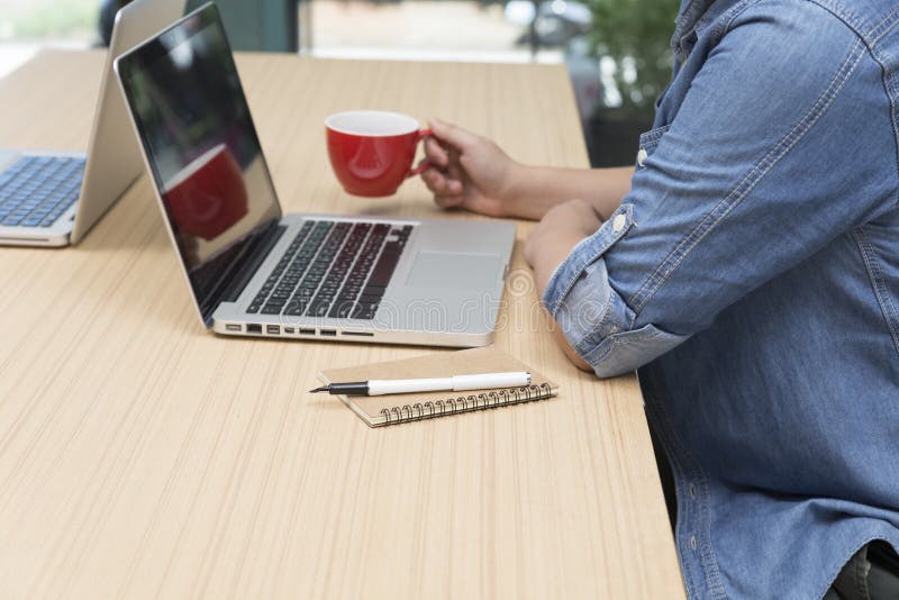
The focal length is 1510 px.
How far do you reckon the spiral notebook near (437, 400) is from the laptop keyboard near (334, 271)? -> 7.2 inches.
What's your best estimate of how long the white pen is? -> 5.6 inches.
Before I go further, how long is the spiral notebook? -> 5.9 inches.
